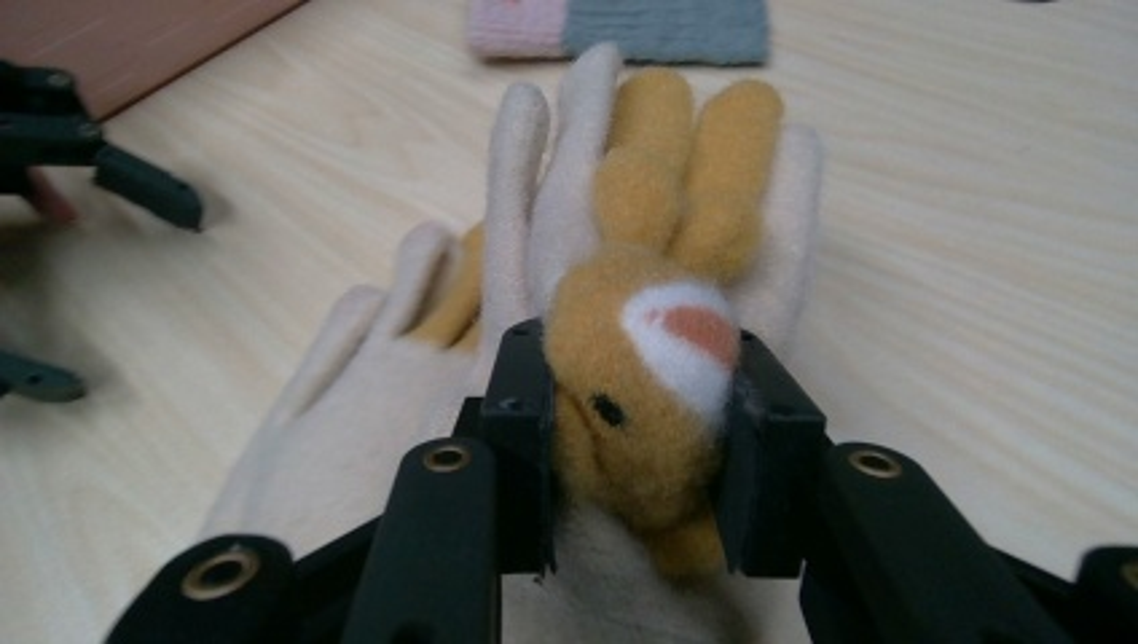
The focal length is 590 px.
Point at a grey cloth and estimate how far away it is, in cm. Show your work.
Position in the image: (661, 30)
Edges: (564, 32), (766, 32)
Span in the image = 766 − 564 = 202 px
Actual span ≈ 9.6 cm
Depth = focal length × actual span ÷ span in the image = 590 × 9.6 ÷ 202 = 28.0 cm
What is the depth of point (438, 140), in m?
0.27
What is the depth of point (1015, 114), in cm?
24.1
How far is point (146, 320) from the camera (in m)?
0.23
